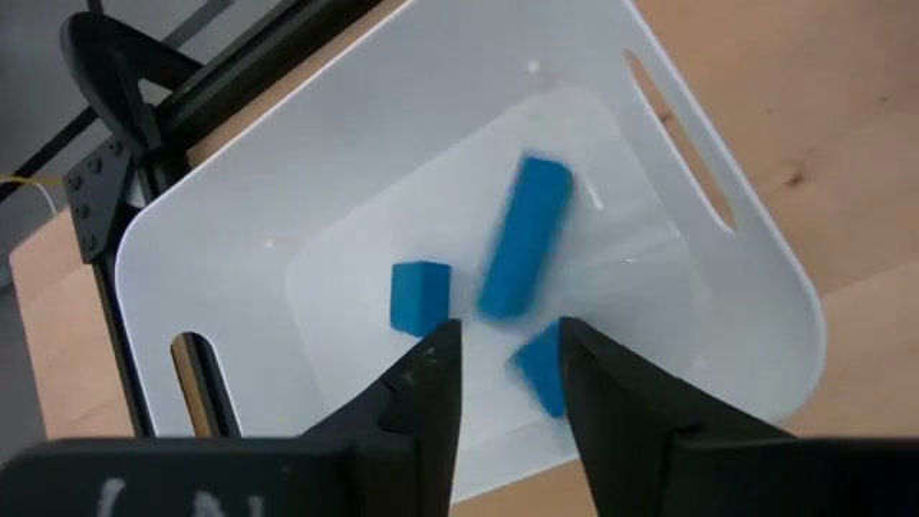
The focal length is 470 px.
> to line up with the white bin near (359,184), should the gripper go left or right?
Left.
> To put the white bin near (359,184) at the blue block near (420,293), which way in the frame must it move? Answer with up or down.
Down.
> Relative to the blue block near (420,293), is the gripper on the right? Write 1 for yes and 0 for no.
1
> Assess: does a 220 millimetres forward motion of the gripper leave the fingertips short of the white bin near (359,184)? Write 1 for yes and 0 for no.
0
> In the direction the gripper is pointing, would moving 50 millimetres take the fingertips beyond the blue block near (420,293)? Write 1 for yes and 0 for no.
0
